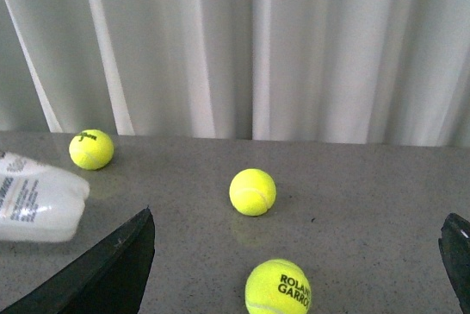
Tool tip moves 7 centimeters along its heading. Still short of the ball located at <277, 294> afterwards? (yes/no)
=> yes
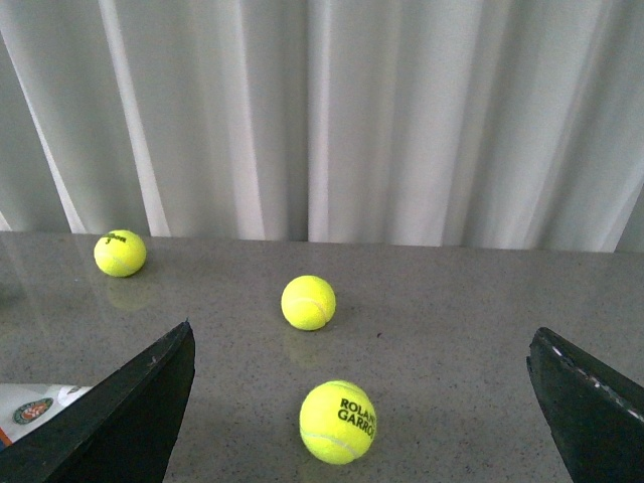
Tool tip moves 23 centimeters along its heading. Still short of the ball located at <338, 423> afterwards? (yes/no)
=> no
